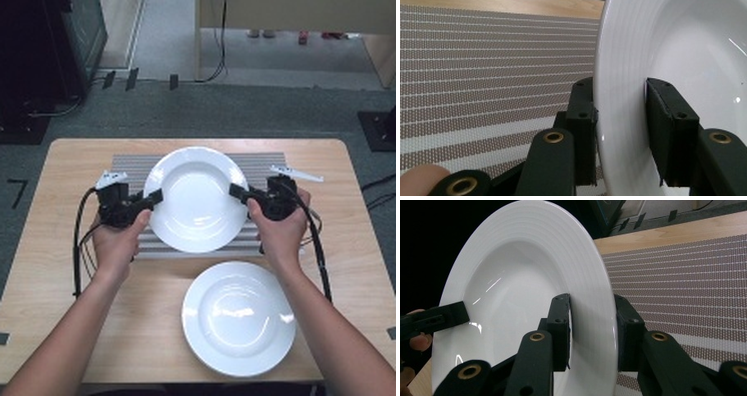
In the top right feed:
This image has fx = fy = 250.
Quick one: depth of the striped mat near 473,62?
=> Somewhere near 0.244 meters.
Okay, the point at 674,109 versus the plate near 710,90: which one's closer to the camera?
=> The point at 674,109 is closest.
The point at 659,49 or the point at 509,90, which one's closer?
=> Closer: the point at 659,49
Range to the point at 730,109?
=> 0.168 meters.
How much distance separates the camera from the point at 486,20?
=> Estimated at 0.284 meters.
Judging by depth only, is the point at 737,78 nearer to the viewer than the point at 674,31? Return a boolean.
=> False
